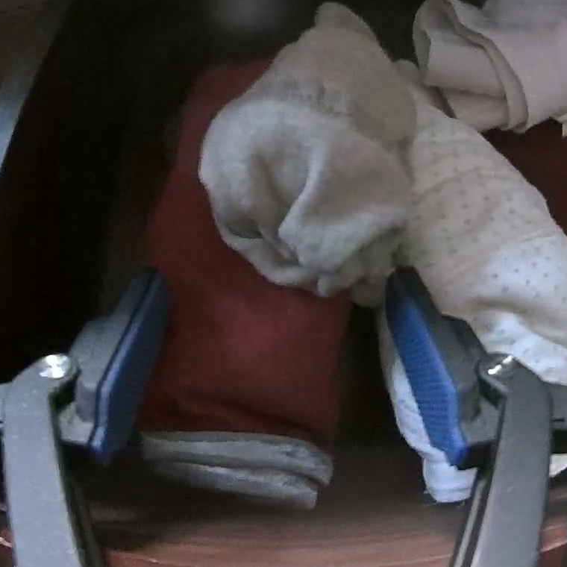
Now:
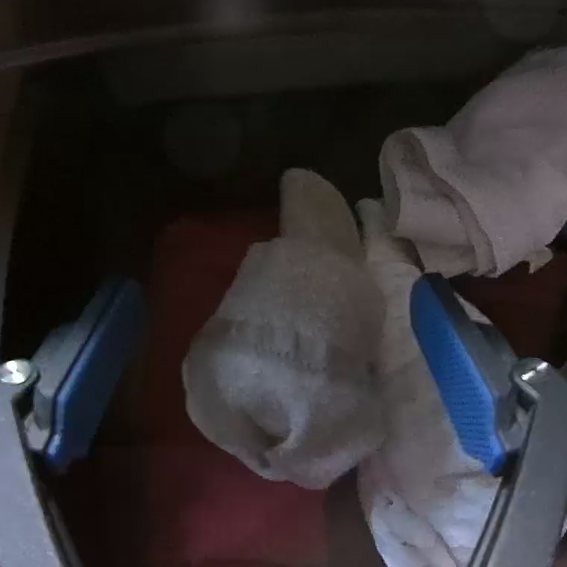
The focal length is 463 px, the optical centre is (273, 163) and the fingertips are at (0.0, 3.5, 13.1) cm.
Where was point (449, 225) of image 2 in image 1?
[480, 69]
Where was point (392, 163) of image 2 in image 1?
[425, 27]
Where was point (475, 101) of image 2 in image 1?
out of view
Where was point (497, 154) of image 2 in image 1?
[526, 19]
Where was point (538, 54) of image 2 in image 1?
out of view
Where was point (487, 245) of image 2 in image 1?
[518, 91]
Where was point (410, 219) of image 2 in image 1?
[442, 62]
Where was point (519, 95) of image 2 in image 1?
out of view
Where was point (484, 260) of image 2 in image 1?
[516, 110]
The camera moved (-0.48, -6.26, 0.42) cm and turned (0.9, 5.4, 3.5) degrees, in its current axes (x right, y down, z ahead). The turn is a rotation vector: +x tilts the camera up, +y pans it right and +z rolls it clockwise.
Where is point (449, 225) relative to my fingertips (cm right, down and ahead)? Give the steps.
Same point in image 1: (480, 69)
Lens distortion: too large to triangulate
Estimated depth ≈ 16.6 cm
Right of the camera ≈ 6.7 cm
Down from the camera ≈ 2.4 cm
Offset = (right, down, depth) − fingertips = (6.7, 2.4, 16.6) − (0.0, 3.5, 13.1) = (6.7, -1.1, 3.5) cm
Would the fingertips close on that exact spot? no
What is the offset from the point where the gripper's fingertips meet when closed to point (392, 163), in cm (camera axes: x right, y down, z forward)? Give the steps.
Same point in image 1: (425, 27)
Lens distortion: too large to triangulate
Estimated depth ≈ 18.4 cm
Right of the camera = (x − centre x) × depth / focal length = (392 − 273) × 18.4 / 463 = 4.7 cm
Down from the camera = (y − centre y) × depth / focal length = (163 − 163) × 18.4 / 463 = 0.0 cm
Offset = (right, down, depth) − fingertips = (4.7, 0.0, 18.4) − (0.0, 3.5, 13.1) = (4.7, -3.5, 5.3) cm
Would the fingertips close on that exact spot? no
